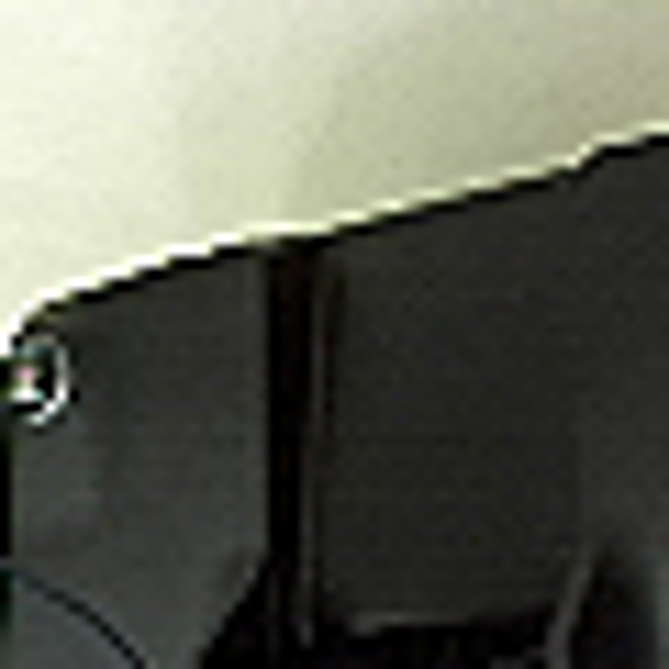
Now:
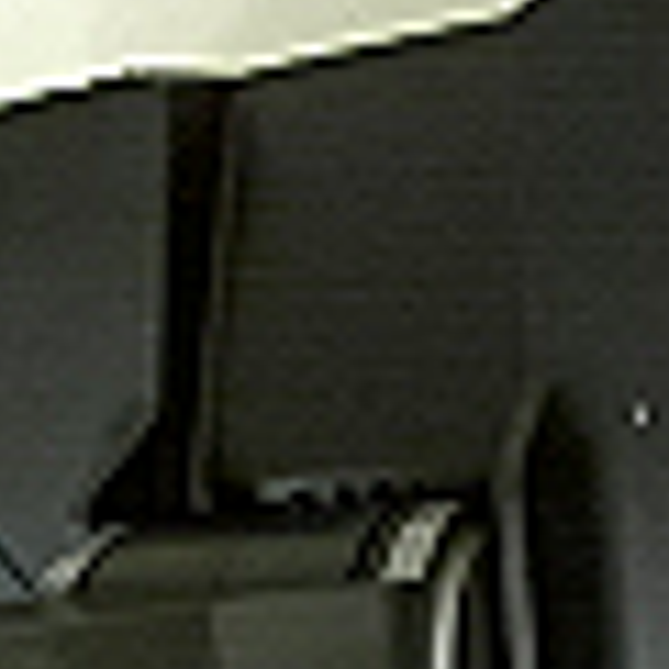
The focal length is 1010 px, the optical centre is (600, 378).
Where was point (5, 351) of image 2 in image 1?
[138, 493]
